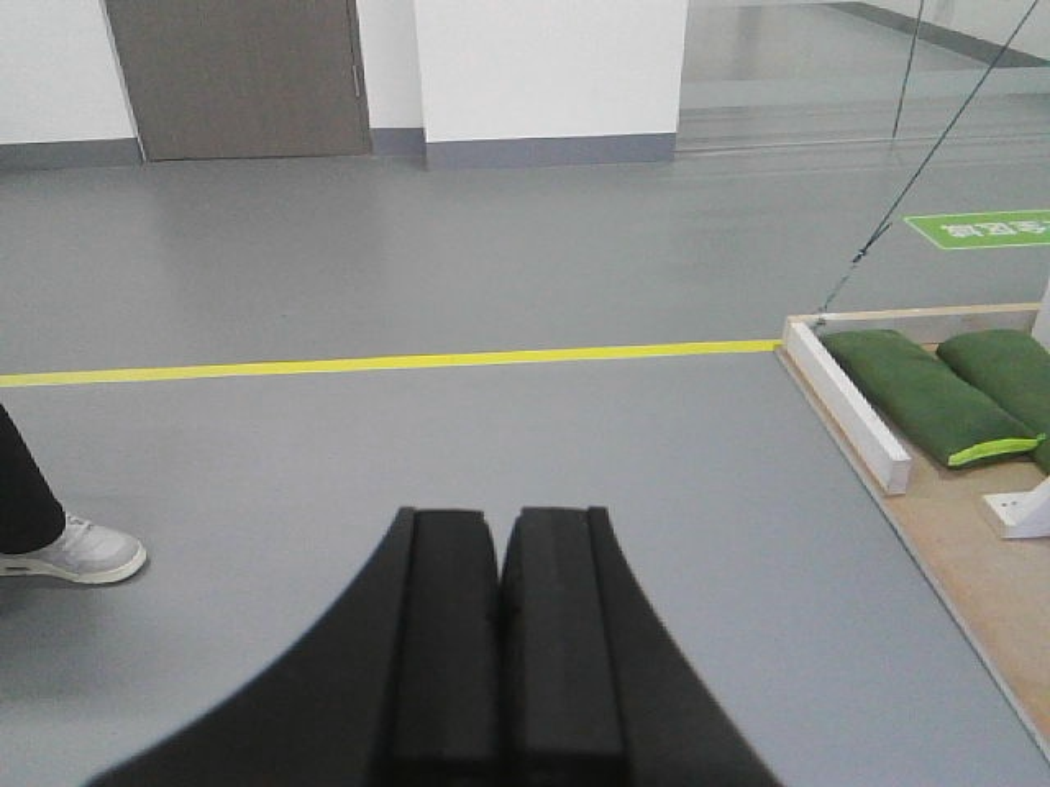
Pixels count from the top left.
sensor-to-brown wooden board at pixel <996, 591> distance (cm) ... 123.4
